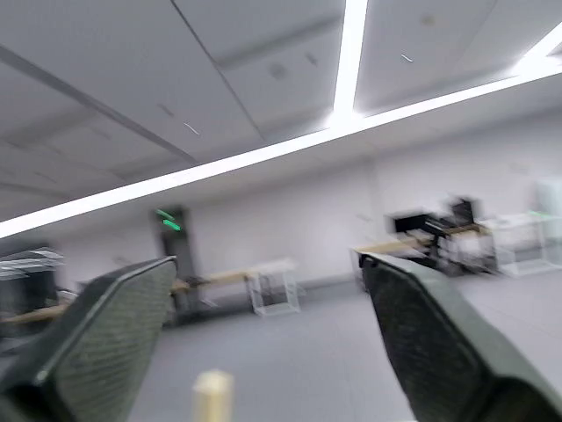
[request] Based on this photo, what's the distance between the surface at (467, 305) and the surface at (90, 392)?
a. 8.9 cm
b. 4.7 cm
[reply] a
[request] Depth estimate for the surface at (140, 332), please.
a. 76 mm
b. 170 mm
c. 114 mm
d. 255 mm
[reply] a
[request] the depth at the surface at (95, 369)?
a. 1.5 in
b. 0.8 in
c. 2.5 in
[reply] c
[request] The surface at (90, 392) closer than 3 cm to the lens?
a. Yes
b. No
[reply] b
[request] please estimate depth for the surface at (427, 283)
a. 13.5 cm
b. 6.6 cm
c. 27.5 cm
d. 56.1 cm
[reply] b
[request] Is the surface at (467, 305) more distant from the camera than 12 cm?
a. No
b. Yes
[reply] a
